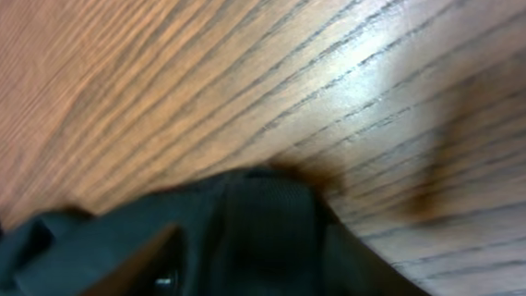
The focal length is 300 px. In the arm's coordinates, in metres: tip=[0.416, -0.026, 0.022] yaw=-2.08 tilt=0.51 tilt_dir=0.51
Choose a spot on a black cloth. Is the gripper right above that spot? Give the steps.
Black cloth: pixel (269, 245)
Going straight down, the gripper lands at: (254, 236)
Gap right in the image ≈ 0.005 m
Gap up in the image ≈ -0.003 m
Image right, in the arm's axes = (cos(yaw), sin(yaw)) = (cos(-2.08), sin(-2.08)) = (-0.487, -0.873)
Image up, in the arm's axes = (-sin(yaw), cos(yaw)) = (0.873, -0.487)
Move = gap right × image right + gap up × image up = 0.005 × (-0.487, -0.873) + (-0.003) × (0.873, -0.487) = (-0.005, -0.003) m
Goal = tip + move = (0.416, -0.026) + (-0.005, -0.003) = (0.411, -0.029) m
Length of the move = √((-0.005)² + (-0.003)²) = 0.006 m
Lined up (within 0.02 m)? 0.006 < 0.02, so yes
